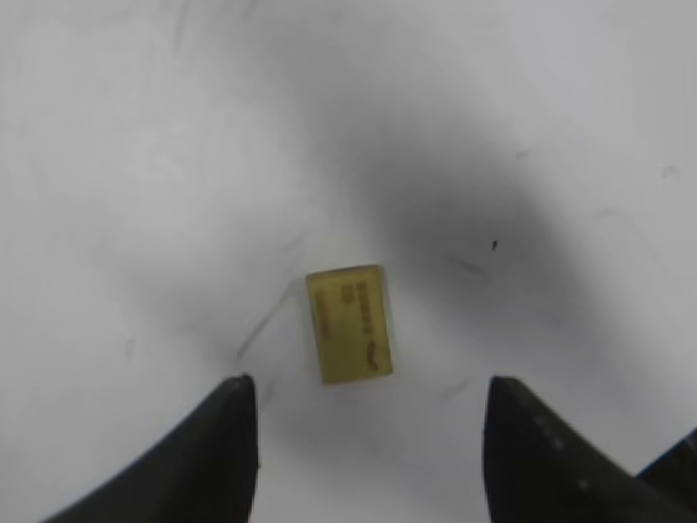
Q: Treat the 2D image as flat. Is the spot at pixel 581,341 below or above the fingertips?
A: Above.
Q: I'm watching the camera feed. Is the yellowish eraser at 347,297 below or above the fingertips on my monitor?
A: Above.
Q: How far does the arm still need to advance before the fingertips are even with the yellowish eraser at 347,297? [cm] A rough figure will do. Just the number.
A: 7
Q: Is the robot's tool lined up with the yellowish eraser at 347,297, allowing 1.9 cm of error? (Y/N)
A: Y.
